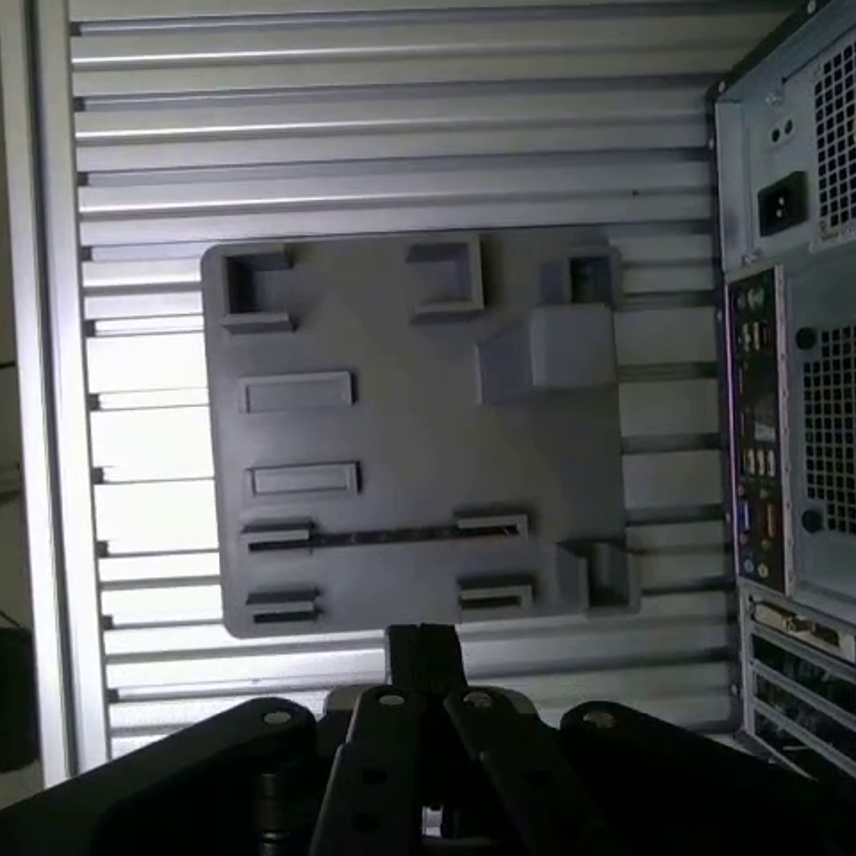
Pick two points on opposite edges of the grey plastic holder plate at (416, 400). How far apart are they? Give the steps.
Physical size ≈ 21.4 cm
Opposite edges: (215, 442), (617, 418)
Apparent size = √((617 - 215)² + (442 - 418)²) = 403 px
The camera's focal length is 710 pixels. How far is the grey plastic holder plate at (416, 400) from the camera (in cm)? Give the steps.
Distance from the camera = focal length · physical size / apparent size = 710 · 21.4 / 403 = 37.7 cm
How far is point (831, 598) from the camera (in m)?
0.303
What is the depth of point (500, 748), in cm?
9.9
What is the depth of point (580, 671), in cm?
38.4
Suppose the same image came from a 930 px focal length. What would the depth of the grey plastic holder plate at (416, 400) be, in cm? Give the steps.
Distance from the camera = focal length · physical size / apparent size = 930 · 21.4 / 403 = 49.4 cm
